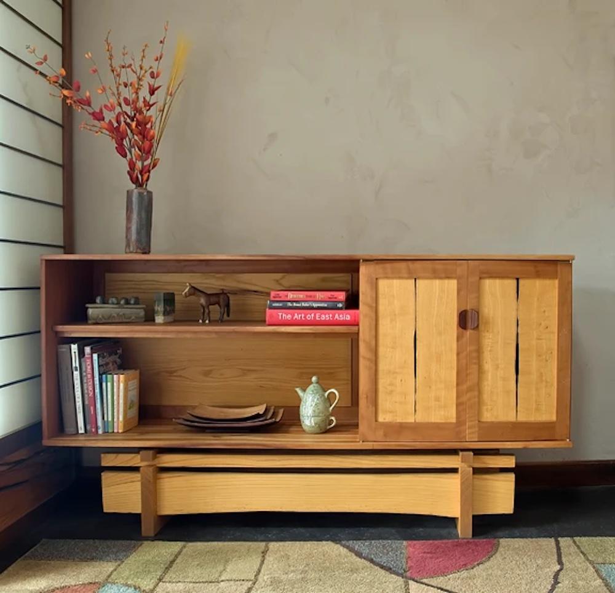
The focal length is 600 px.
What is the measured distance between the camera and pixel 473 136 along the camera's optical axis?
2389 mm

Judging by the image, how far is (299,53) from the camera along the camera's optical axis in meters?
2.38

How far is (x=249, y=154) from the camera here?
2395mm

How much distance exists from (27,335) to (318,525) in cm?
121

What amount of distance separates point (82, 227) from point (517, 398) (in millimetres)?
1763

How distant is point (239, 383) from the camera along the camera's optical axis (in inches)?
92.5

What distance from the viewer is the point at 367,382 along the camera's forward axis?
1963 mm

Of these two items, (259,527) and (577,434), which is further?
(577,434)

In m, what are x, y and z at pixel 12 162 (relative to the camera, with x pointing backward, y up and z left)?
(-2.00, 0.45, 0.98)

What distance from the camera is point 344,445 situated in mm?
1973

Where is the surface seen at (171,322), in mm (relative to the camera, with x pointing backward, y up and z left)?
(-2215, -94, 501)

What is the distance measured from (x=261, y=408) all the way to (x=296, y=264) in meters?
0.57

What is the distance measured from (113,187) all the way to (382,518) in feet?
5.36

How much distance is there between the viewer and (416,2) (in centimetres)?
238

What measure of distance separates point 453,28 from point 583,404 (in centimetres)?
160

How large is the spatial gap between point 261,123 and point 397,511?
1540 mm

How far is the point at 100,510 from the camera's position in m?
2.21

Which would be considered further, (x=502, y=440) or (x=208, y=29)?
(x=208, y=29)

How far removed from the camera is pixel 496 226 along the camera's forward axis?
239 cm

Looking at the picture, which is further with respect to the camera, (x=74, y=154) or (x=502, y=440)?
(x=74, y=154)

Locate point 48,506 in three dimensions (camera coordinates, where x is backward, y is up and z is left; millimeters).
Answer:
(-2160, -757, 935)
